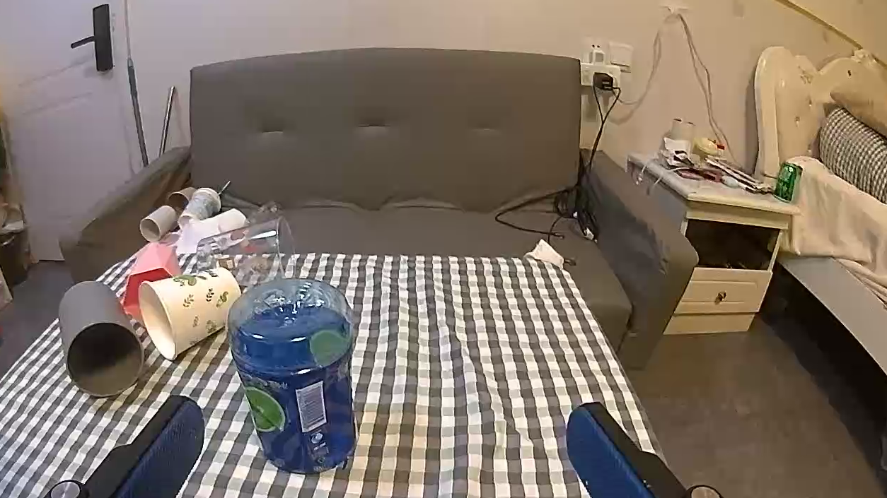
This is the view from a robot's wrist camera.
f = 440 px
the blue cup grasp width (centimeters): 6.2
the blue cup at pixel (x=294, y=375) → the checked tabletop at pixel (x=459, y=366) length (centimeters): 16.5
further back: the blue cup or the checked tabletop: checked tabletop
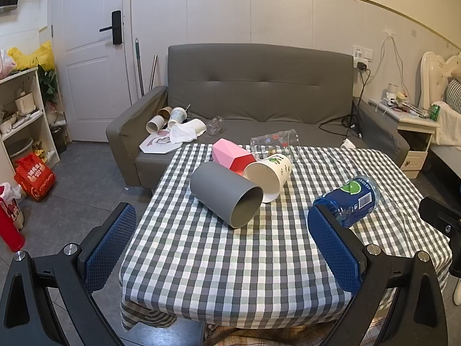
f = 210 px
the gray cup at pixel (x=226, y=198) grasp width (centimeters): 6.6
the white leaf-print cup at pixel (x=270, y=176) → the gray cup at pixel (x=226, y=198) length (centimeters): 9.3
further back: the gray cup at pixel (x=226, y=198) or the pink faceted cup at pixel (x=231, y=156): pink faceted cup
